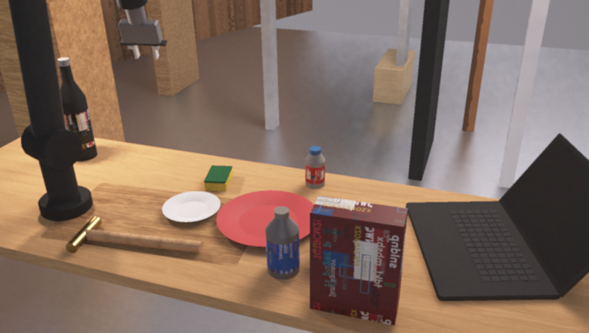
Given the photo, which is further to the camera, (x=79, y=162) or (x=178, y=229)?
(x=79, y=162)

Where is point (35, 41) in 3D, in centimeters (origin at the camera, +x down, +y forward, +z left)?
(-26.7, 116.9, 55.6)

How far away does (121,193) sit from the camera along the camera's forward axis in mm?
1450

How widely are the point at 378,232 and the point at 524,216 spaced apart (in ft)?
1.66

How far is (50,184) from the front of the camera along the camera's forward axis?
4.309ft

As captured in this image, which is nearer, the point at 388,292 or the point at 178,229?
the point at 388,292

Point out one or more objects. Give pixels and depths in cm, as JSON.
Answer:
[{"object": "hammer", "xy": [128, 239], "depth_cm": 122.7}, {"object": "box", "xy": [356, 258], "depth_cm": 96.2}, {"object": "bottle", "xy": [282, 245], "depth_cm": 108.7}, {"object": "laptop", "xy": [512, 234], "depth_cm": 123.6}]

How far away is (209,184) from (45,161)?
0.40 m

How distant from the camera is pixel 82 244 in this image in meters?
1.23

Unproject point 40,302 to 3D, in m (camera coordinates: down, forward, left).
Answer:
(0.521, 2.082, 0.969)

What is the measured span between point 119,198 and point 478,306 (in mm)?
913

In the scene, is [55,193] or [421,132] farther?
[421,132]

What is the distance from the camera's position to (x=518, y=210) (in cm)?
128.1

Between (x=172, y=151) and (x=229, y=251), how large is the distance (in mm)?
559

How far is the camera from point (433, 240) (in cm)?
122.1

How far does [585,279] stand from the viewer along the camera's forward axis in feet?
3.65

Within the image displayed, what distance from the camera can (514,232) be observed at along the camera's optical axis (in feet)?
4.08

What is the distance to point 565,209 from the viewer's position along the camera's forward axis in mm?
1149
